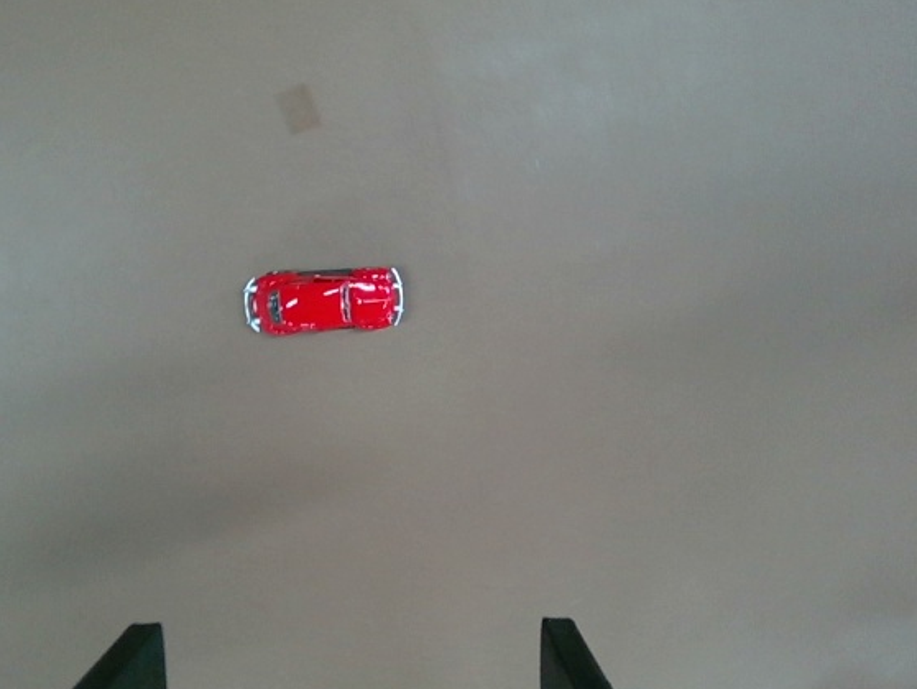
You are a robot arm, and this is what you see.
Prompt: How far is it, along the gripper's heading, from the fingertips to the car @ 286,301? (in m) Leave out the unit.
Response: 0.31

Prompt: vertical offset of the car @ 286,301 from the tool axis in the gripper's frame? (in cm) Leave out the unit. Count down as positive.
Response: -10

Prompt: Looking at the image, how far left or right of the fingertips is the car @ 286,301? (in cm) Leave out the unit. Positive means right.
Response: -7

